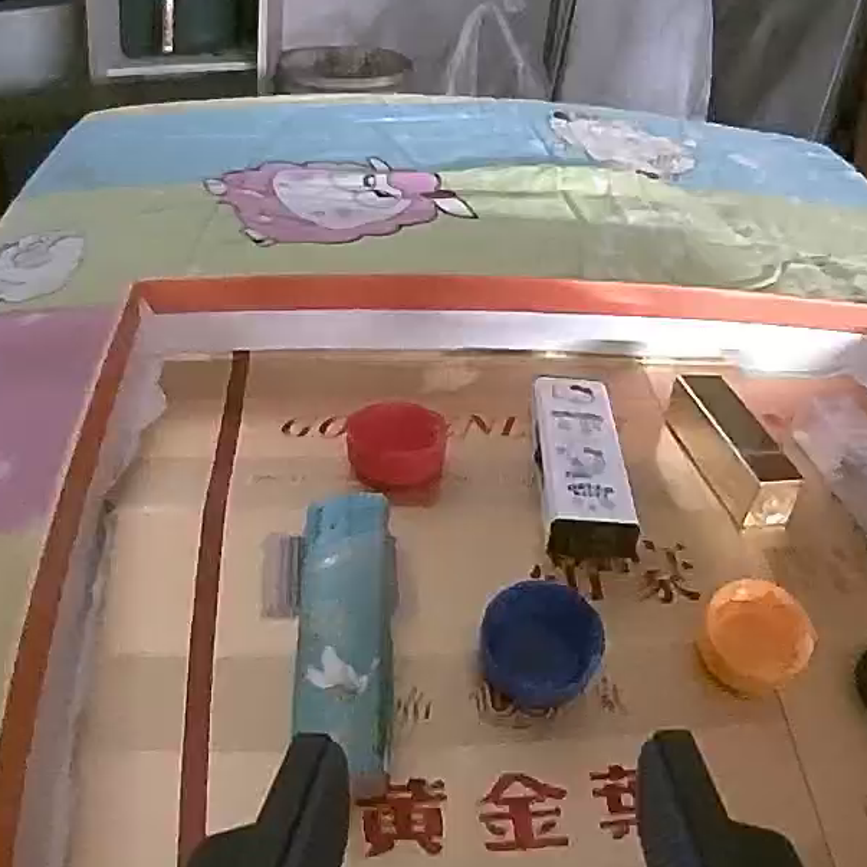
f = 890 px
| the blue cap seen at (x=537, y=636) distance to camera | 21.3 cm |
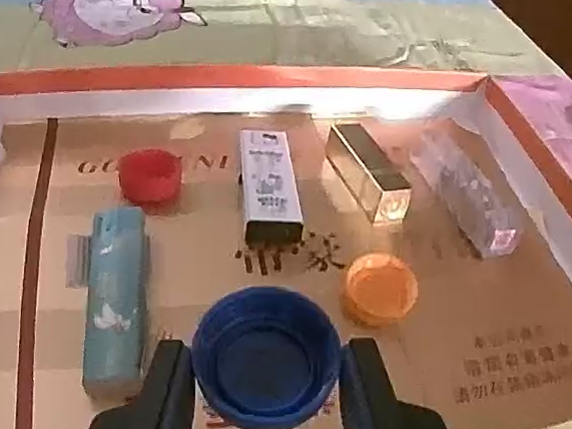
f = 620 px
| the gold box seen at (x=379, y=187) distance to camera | 28.3 cm |
